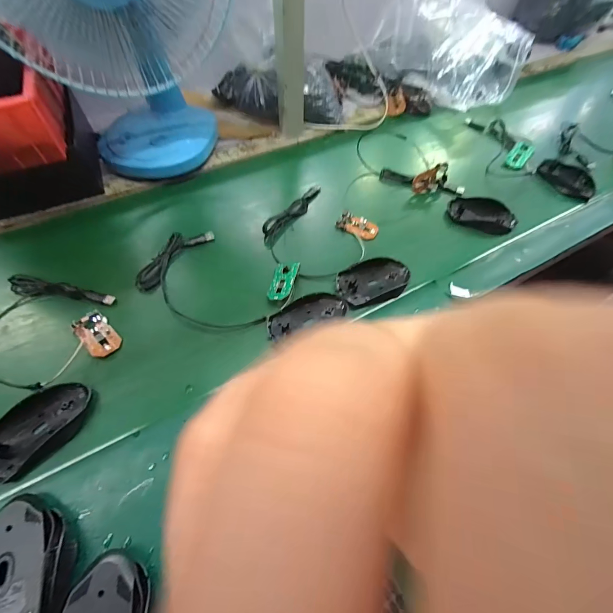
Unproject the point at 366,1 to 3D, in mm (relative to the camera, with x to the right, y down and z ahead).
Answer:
(146, -740, 753)

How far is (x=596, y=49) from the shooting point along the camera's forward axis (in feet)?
3.469

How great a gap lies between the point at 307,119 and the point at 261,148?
0.111 metres

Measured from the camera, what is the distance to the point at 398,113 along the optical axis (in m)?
0.705

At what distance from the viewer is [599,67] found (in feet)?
3.748

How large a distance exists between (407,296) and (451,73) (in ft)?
1.930

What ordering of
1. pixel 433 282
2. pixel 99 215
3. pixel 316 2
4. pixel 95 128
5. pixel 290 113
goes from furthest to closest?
pixel 316 2
pixel 95 128
pixel 290 113
pixel 99 215
pixel 433 282

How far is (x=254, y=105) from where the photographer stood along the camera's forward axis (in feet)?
2.127

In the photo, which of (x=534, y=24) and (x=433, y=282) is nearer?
(x=433, y=282)

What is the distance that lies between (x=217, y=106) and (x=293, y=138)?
20.9 cm

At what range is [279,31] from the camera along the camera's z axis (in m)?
0.498

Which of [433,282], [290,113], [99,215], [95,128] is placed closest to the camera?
[433,282]

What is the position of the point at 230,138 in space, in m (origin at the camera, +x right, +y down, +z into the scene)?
(-0.157, -0.346, 0.639)

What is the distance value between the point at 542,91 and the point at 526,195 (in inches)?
38.14

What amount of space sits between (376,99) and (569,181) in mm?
447

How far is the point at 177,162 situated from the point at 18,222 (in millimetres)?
284

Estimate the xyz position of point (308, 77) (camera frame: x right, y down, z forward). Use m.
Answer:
(0.004, -0.464, 0.628)

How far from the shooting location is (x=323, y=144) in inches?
28.67

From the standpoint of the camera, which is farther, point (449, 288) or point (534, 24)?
point (534, 24)

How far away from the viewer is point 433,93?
74.8cm

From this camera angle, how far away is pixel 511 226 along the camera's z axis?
1.747ft

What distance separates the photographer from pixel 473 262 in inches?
18.72

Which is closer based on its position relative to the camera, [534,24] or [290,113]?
[290,113]
